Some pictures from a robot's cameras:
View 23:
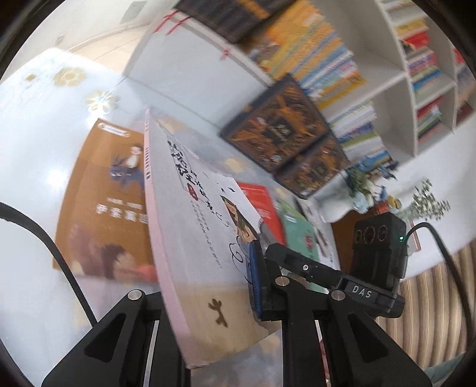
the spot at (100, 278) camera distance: 14 cm
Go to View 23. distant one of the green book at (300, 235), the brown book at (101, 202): the green book
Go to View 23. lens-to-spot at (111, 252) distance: 16 cm
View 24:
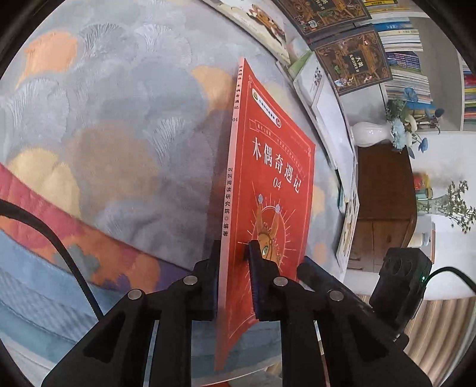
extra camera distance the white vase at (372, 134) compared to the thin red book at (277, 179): 31 cm
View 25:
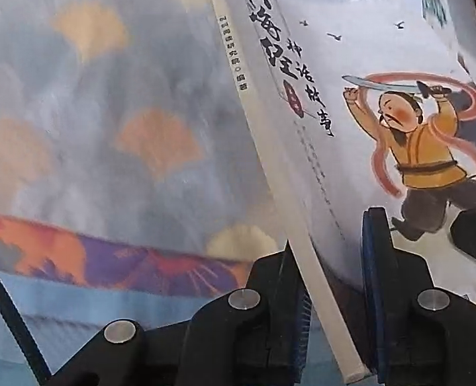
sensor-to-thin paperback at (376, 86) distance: 19 cm
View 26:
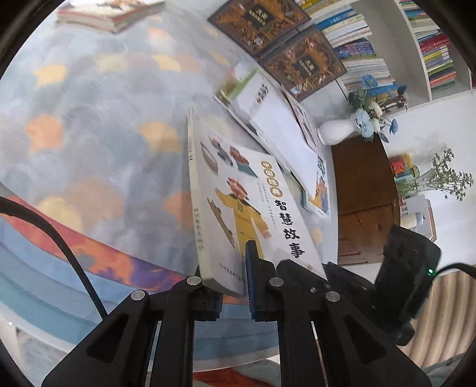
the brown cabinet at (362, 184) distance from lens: 53 cm
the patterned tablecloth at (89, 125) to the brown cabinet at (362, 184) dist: 72 cm
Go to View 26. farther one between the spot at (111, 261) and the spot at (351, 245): the spot at (351, 245)
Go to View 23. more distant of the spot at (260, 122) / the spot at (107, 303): the spot at (260, 122)
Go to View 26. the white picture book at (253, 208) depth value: 19 cm
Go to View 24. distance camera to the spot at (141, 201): 9 cm
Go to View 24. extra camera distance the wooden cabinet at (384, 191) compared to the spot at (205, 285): 40 cm
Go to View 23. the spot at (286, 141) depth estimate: 45 cm
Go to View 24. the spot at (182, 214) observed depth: 11 cm
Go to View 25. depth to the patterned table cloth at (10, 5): 22 cm
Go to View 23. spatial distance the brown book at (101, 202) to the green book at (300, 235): 42 cm
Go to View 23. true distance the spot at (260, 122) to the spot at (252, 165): 12 cm
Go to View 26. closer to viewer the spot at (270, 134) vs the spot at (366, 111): the spot at (270, 134)
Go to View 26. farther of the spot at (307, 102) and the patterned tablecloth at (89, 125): the spot at (307, 102)
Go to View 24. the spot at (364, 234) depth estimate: 60 cm
